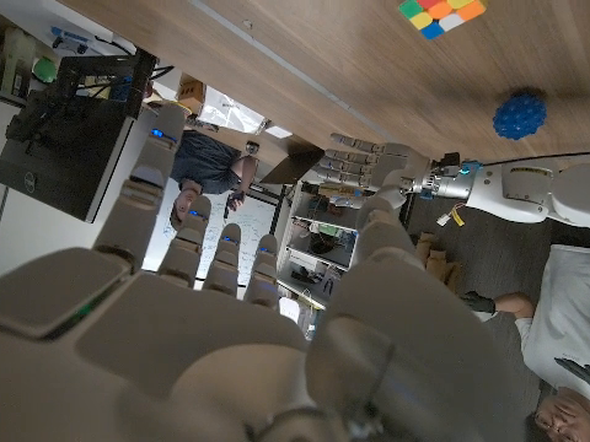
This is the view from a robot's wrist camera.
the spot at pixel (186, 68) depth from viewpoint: 63.1 cm.
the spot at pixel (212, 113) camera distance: 89.3 cm.
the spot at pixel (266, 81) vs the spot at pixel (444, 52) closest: The spot at pixel (444, 52).
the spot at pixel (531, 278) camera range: 172.3 cm.
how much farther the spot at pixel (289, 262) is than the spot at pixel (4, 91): 202.2 cm.
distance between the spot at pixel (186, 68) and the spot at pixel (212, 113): 26.2 cm.
